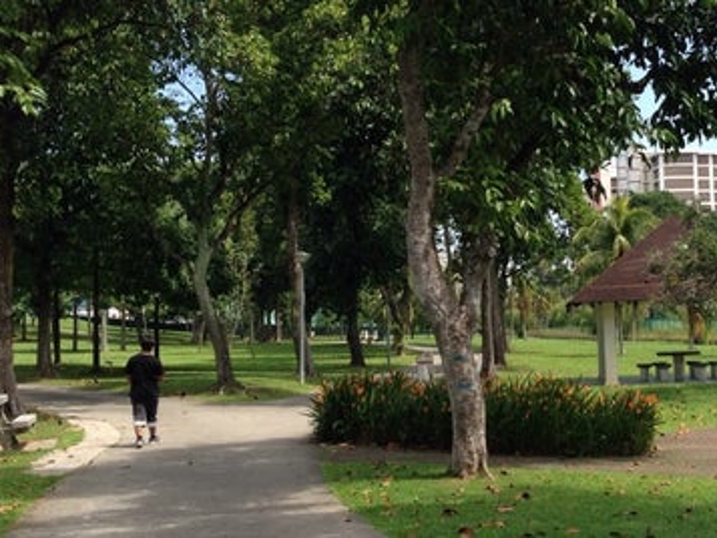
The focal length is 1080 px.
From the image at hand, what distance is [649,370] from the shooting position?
31.8m

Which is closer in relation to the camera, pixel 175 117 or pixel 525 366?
pixel 175 117

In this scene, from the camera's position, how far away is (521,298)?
6428cm

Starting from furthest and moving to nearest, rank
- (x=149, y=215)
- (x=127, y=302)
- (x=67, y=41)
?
(x=127, y=302), (x=149, y=215), (x=67, y=41)

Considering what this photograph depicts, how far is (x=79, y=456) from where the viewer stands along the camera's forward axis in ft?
46.2

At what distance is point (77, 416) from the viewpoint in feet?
66.3

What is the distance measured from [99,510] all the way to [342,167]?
21.4 metres

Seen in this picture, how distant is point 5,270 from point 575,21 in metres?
12.5

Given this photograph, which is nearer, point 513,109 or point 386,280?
point 513,109

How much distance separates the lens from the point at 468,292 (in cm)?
1244

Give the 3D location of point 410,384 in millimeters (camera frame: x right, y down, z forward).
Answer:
(731, 1608, 15013)

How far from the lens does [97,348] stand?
34.5m

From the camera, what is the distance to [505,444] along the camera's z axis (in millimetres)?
13476

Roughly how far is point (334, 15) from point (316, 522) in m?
16.5

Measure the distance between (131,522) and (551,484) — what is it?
402 centimetres

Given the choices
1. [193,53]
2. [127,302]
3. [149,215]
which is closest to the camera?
[193,53]

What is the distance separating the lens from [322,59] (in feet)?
78.6

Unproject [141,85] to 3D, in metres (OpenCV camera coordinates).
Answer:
(-4.00, -3.42, 20.72)

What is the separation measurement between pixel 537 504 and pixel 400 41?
184 inches

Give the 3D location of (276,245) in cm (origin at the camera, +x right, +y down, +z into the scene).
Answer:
(-298, -85, 4026)

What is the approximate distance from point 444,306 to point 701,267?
518 inches

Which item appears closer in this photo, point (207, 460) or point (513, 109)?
point (513, 109)

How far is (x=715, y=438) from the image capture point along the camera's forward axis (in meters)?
15.2
